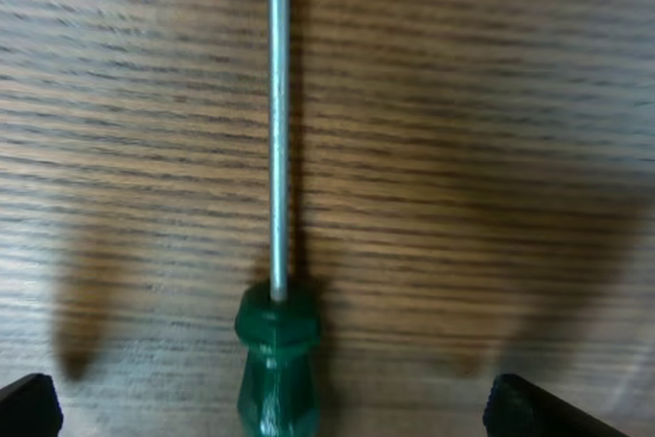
**Question:** Should the arm shift up or down, in the image from its camera, to be aimed at the thin metal shaft? Tell me briefly.
**Answer:** It's up.

**Question:** Should the arm shift up or down, in the image from its camera, to be aimed at the screwdriver? Tell me briefly.
**Answer:** It's up.

**Question:** Estimate depth: the thin metal shaft. Give it in centimetres. No need to be exact. Tell me briefly.
**Answer:** Roughly 8 cm.

